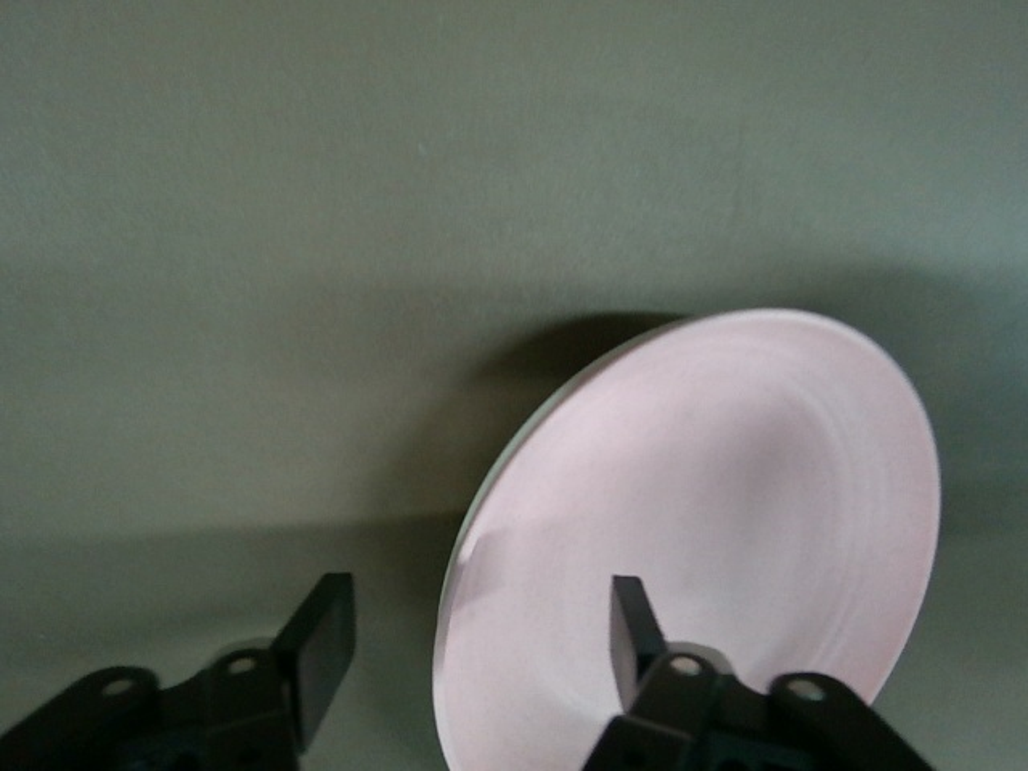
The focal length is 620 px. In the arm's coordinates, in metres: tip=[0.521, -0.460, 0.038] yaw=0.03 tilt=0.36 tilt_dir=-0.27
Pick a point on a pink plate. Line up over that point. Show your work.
Pink plate: pixel (741, 461)
Spot straight below the gripper: (465, 600)
Offset right in the picture: about 0.098 m
Offset up in the picture: about 0.028 m
Picture right, in the arm's axes = (cos(yaw), sin(yaw)) = (cos(0.03), sin(0.03)) = (1.000, 0.030)
Picture up, in the arm's axes = (-sin(yaw), cos(yaw)) = (-0.030, 1.000)
Move = offset right * picture right + offset up * picture up = 0.098 * (1.000, 0.030) + 0.028 * (-0.030, 1.000) = (0.097, 0.031) m
New position = tip + move = (0.521, -0.460) + (0.097, 0.031) = (0.618, -0.429) m
Length of the move = sqrt(0.097^2 + 0.031^2) = 0.102 m
Lined up before the move (within 0.02 m)? 0.102 >= 0.02, so no
